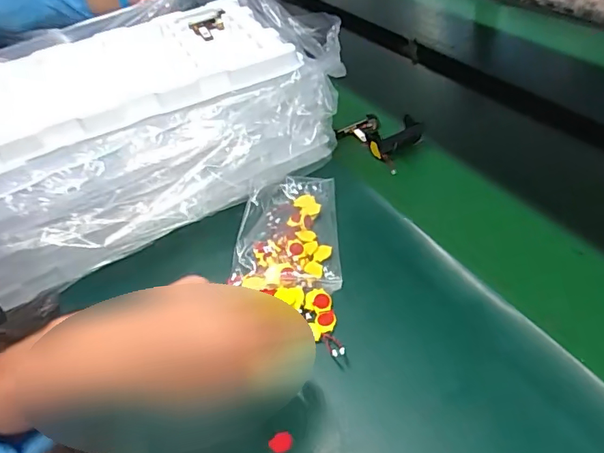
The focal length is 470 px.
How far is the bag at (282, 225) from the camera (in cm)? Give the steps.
Opposite edges: (286, 177), (286, 285)
Actual span ≈ 12.3 cm
Span in pixels = 285 - 177 = 108 px
Depth = focal length × actual span / span in pixels = 470 × 12.3 / 108 = 53.5 cm
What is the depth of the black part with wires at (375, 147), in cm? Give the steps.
Opposite edges: (335, 131), (396, 172)
Actual span ≈ 10.3 cm
Span in pixels = √((396 - 335)² + (172 - 131)²) = 73 px
Depth = focal length × actual span / span in pixels = 470 × 10.3 / 73 = 66.3 cm
